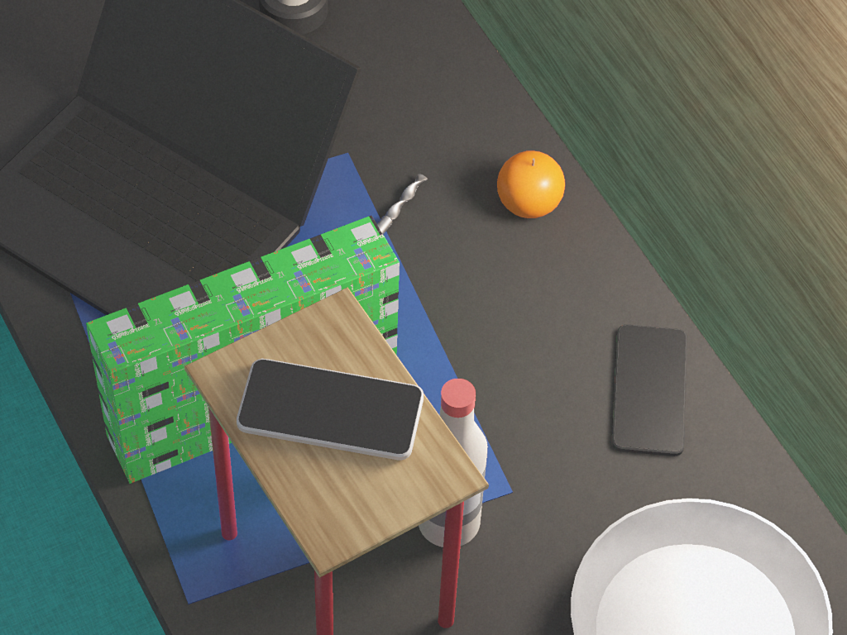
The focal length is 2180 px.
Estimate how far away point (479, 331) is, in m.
2.214
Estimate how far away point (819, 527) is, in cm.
209.7
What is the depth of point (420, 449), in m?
1.810
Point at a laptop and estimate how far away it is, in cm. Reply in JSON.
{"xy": [175, 151], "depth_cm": 231.5}
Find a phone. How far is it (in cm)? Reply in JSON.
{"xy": [330, 408], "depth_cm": 182.0}
